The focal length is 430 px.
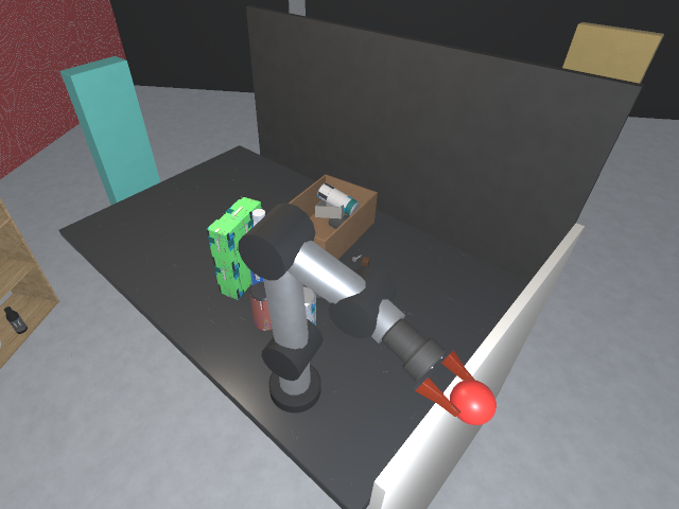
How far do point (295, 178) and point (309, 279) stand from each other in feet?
3.368

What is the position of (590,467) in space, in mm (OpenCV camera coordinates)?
(916, 783, 1690)

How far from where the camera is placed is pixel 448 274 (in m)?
1.299

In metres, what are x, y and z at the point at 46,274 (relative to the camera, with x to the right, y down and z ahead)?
(-1.671, 0.112, 2.316)

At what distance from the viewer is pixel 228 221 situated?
1.076 meters

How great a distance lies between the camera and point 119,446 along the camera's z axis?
162.4 cm

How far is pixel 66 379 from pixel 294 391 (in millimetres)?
1464

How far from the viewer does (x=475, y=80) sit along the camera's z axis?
1.216 m

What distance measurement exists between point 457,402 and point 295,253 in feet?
1.125

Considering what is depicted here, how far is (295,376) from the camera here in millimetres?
847

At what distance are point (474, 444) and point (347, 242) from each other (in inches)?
39.09

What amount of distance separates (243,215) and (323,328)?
1.171ft

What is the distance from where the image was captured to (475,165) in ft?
4.417

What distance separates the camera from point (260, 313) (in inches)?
41.78

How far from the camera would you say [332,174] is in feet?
5.793

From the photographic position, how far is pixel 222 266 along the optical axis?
112.0 cm

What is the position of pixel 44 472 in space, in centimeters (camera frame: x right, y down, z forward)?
(-111.5, 82.4, 153.4)

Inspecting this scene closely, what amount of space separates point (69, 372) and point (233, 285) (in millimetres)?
1257

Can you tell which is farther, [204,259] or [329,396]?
[204,259]
